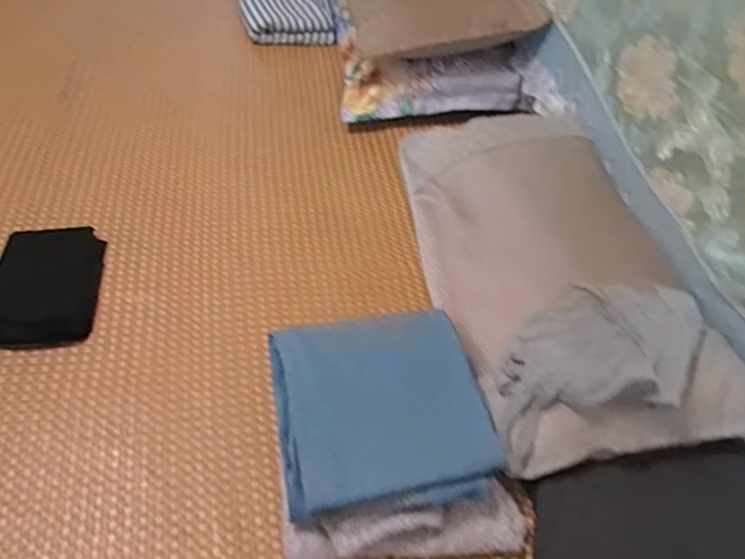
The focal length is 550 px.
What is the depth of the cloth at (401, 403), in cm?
73.9
